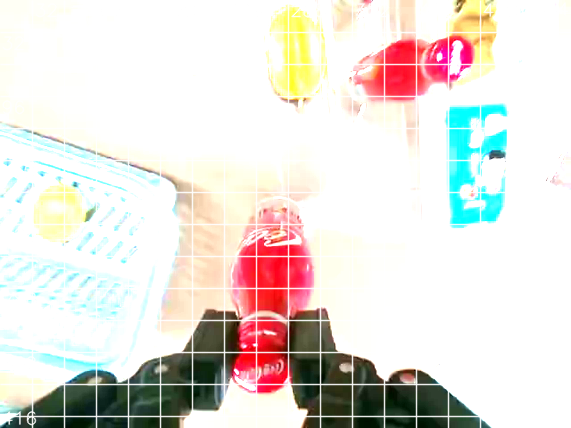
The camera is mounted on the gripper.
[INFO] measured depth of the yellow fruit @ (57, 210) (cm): 43.2
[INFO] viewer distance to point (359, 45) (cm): 46.0
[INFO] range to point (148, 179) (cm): 47.7
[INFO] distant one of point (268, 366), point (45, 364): point (45, 364)
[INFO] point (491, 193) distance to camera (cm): 33.5
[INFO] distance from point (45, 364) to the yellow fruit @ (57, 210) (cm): 18.2
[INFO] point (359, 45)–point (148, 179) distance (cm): 34.0
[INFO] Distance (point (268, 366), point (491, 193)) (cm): 30.6
